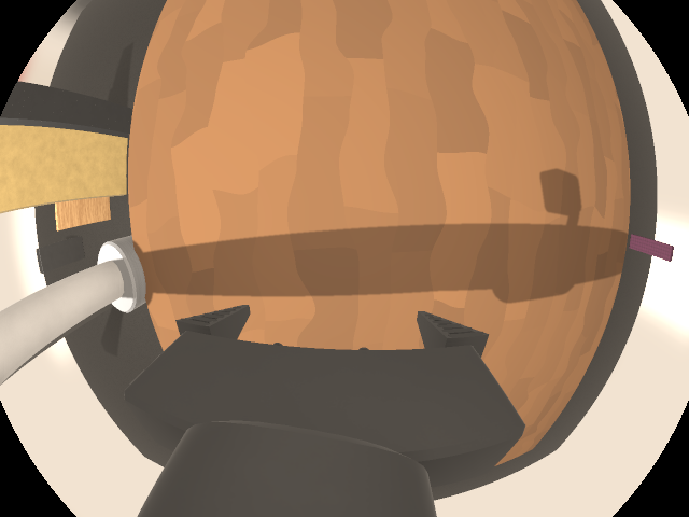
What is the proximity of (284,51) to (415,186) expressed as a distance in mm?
171

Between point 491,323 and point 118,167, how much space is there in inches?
76.54

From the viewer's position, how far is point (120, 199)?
1.064m

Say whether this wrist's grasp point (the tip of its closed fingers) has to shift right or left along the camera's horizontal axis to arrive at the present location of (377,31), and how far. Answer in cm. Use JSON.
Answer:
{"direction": "right", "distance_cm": 3.8}

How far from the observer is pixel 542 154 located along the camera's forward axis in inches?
6.31

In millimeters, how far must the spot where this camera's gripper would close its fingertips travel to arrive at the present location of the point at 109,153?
1801

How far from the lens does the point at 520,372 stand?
0.745 feet

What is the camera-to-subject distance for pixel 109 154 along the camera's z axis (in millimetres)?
823

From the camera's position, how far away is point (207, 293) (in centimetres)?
19.9

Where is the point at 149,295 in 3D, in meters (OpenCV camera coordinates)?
(-0.230, 0.044, 0.202)

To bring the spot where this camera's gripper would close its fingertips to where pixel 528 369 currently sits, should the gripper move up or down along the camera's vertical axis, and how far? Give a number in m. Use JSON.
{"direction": "down", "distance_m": 0.123}

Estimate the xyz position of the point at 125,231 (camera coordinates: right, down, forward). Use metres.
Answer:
(-1.564, -0.196, 1.120)

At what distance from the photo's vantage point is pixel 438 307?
200 millimetres

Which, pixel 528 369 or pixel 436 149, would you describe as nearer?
pixel 436 149

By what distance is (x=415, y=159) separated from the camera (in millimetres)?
169

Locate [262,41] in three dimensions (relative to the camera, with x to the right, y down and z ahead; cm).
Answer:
(-7.7, -20.2, 13.9)

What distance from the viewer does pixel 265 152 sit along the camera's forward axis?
0.168 meters

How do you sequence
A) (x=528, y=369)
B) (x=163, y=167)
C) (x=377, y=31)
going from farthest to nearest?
(x=528, y=369)
(x=163, y=167)
(x=377, y=31)

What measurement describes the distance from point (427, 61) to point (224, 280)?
275 millimetres

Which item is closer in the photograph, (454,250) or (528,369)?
(454,250)

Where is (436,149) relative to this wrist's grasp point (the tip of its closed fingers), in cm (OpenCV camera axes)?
(8.4, -12.4, 2.9)

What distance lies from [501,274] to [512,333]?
8.5 centimetres

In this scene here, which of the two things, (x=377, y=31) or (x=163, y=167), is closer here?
(x=377, y=31)

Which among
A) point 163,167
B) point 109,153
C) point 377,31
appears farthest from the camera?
point 109,153

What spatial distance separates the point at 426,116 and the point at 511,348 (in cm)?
27.0

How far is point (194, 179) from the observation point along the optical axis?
0.565 ft

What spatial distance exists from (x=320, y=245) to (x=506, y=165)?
0.614 ft
